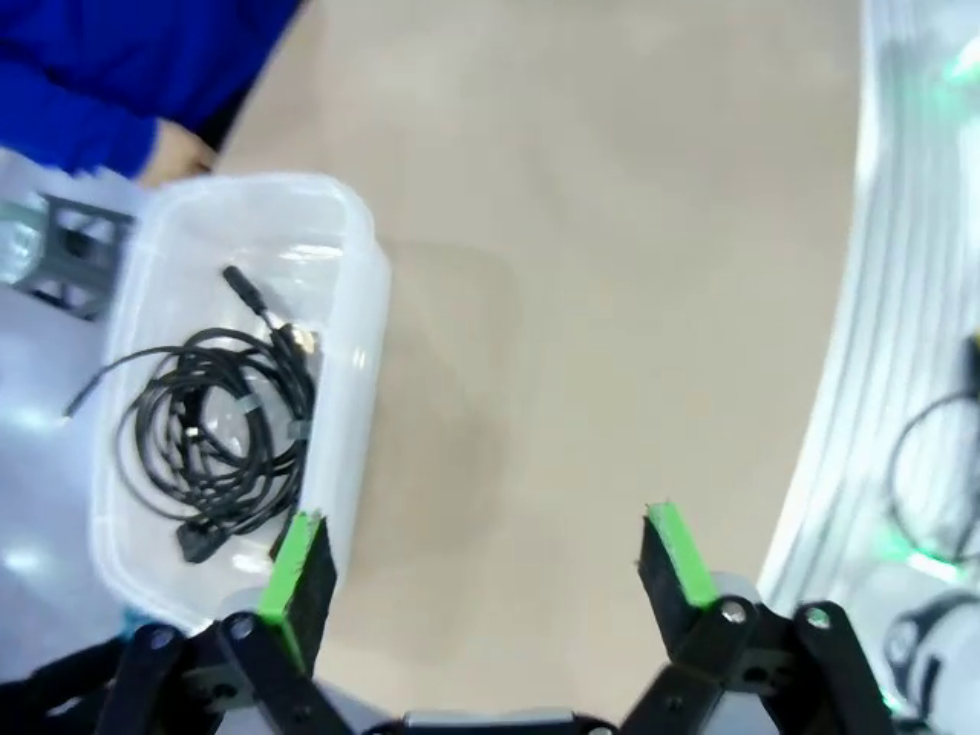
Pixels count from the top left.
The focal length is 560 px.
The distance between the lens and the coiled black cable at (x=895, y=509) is 471mm.
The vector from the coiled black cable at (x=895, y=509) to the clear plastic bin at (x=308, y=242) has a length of 645mm.
